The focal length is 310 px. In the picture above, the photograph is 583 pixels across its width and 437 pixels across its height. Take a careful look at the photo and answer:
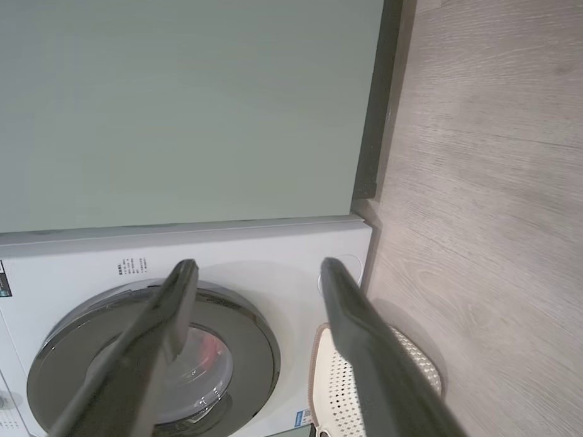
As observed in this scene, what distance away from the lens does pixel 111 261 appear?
0.505 metres

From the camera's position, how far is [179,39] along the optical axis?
1.533ft

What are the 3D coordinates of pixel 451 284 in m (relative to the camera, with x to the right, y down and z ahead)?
(0.282, 0.118, 0.564)

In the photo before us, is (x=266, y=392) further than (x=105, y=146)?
Yes

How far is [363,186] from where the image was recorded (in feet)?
2.360

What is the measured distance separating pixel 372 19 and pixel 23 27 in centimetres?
54.3

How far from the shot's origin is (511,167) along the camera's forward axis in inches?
18.62

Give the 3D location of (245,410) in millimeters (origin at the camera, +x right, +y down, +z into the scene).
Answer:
(-110, 471, 708)

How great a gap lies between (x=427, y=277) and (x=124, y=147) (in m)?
0.593

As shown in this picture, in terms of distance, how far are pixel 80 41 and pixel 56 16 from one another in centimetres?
3.9

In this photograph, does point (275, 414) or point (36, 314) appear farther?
point (275, 414)

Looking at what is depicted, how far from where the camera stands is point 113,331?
0.523 meters

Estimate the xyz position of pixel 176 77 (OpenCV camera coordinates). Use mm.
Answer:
(-179, -221, 479)

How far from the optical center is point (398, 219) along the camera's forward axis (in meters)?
0.685

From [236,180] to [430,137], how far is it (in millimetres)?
367

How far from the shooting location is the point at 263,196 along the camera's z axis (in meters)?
0.596

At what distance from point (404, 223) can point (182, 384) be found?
670 millimetres

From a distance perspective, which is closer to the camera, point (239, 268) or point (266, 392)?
point (239, 268)

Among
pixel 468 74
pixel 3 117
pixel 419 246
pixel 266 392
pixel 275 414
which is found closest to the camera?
pixel 3 117

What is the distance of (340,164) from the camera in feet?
2.098

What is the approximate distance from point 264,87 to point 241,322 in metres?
0.442

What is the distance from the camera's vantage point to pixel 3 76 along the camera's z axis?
1.268ft

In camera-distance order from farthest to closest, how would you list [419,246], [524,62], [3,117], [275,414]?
[275,414], [419,246], [524,62], [3,117]
